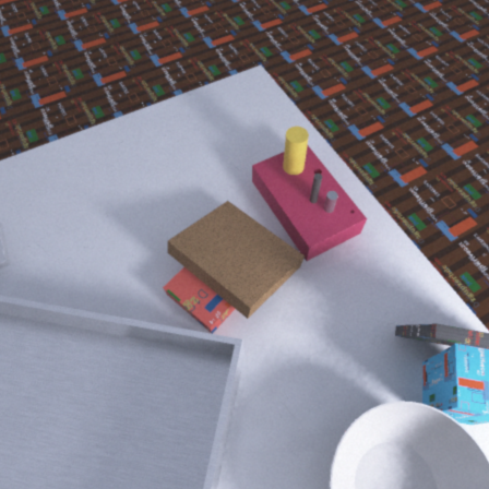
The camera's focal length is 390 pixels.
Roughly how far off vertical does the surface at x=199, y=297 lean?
90 deg

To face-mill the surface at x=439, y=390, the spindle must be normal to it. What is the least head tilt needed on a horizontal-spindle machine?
0 deg

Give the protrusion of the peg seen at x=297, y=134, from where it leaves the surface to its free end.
62 millimeters

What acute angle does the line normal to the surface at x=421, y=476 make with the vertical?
0 deg

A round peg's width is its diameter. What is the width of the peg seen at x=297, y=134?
30 millimeters

